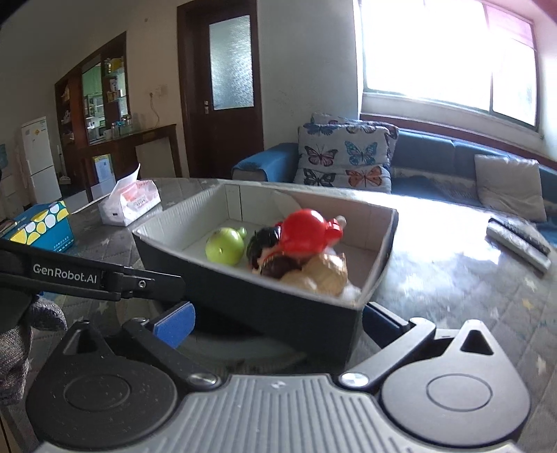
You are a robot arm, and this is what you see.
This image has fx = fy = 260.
**At what distance from the camera does point 153,59 appear in cm? No need to be exact. Answer in JSON.**
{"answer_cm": 190}

**what depth is point 212,160 at
I need it in cm. No need to be exact. Answer in JSON.**
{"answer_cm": 247}

**Can you tell how far point 438,210 is from the camera in cm? No need to be exact. Answer in JSON.**
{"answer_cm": 46}

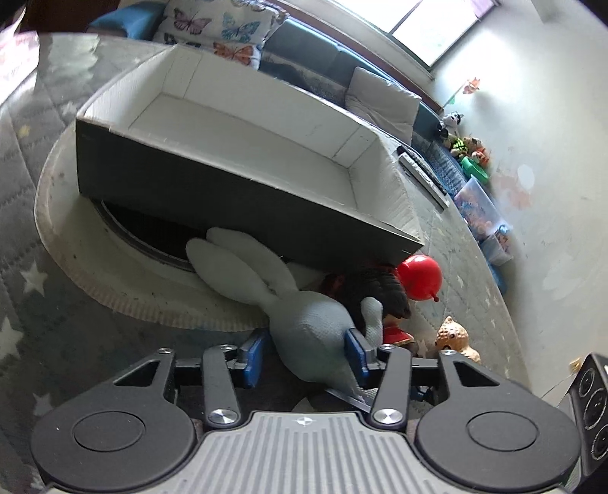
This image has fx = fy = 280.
**At what distance from the camera does point 288,246 appear in cm? No need to be exact. Answer in JSON.**
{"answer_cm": 22}

**what depth is point 354,111 at
I need it in cm. No need to be exact. Answer in JSON.**
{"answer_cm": 165}

**Can you tell how far point 232,339 is from the camera in cm? No need to be exact. Answer in JSON.**
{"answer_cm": 17}

